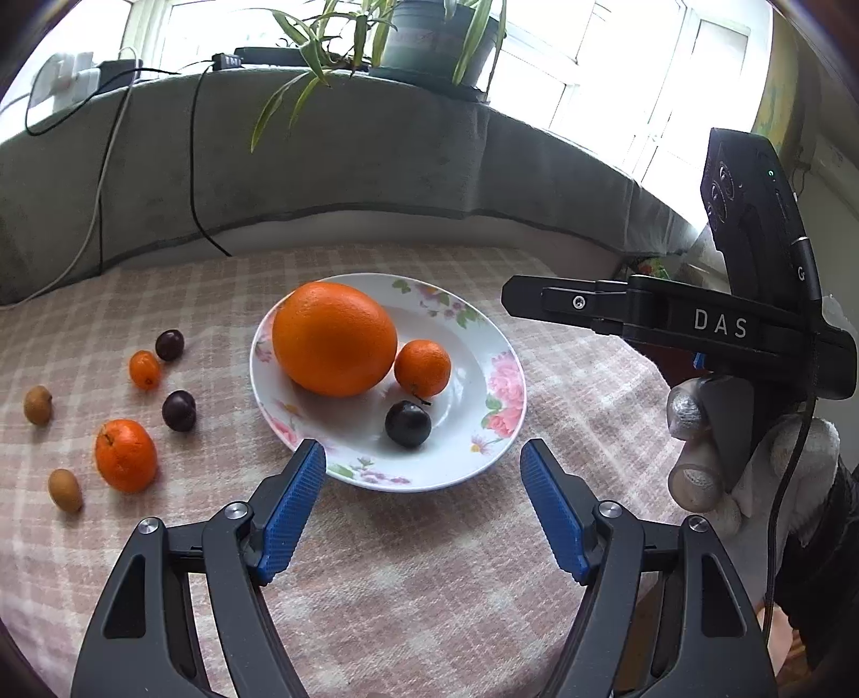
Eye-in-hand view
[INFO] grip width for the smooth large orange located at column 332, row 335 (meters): 0.071
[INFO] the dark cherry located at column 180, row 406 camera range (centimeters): 15.3
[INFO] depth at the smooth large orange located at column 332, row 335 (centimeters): 16.4
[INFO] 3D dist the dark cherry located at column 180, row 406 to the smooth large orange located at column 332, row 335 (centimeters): 10.4
